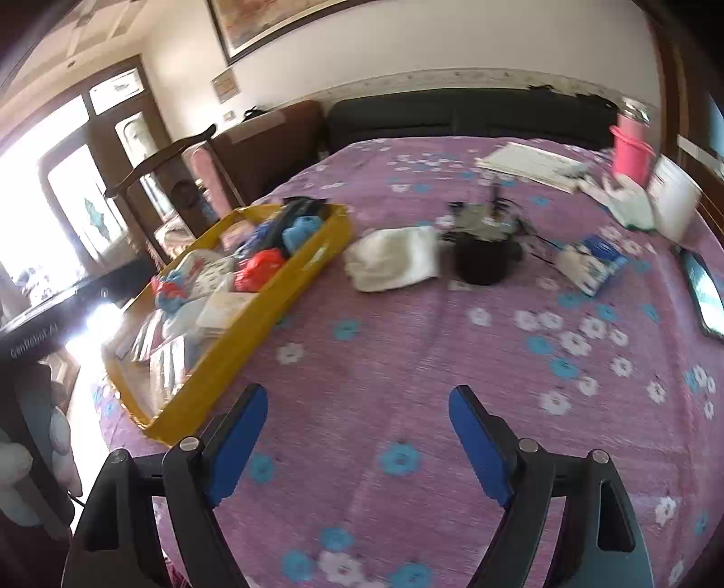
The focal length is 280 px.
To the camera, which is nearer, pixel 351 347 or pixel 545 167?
pixel 351 347

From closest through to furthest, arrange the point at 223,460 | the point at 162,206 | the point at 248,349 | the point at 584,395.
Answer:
the point at 223,460
the point at 584,395
the point at 248,349
the point at 162,206

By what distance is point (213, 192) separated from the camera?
124.9 centimetres

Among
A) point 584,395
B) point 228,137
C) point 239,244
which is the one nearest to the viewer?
point 584,395

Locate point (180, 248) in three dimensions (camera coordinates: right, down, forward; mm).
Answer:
(-1355, -485, 1777)

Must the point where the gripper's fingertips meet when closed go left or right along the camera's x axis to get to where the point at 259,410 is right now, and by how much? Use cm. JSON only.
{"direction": "left", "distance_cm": 4.0}

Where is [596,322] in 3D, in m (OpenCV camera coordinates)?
(0.204, 0.008, 0.172)

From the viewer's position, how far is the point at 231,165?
116.0 cm

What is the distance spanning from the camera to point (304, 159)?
1.54m

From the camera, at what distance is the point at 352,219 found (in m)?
0.37

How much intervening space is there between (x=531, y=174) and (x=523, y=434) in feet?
1.42

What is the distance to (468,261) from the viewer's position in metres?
0.23

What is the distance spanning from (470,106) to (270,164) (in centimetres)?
115.1

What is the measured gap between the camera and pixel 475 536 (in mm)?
105

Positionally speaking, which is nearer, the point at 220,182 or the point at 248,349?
the point at 248,349

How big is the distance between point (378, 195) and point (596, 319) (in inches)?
13.62

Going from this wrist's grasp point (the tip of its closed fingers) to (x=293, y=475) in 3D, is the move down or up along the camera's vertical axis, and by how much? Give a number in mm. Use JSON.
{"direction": "down", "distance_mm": 70}

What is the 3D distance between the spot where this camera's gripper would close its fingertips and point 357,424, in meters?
0.06

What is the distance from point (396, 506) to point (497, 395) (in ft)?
0.32

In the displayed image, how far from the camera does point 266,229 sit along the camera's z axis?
33.5 centimetres

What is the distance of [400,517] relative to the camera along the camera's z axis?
0.413 ft

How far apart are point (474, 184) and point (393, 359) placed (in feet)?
1.07

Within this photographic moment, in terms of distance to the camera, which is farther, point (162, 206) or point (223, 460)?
point (162, 206)

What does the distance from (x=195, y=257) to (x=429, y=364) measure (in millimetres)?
340

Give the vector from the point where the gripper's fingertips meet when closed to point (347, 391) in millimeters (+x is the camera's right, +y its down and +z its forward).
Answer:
(-8, 21, 65)

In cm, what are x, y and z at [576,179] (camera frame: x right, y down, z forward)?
(37.6, -22.7, 32.4)

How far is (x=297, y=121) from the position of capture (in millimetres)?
1437
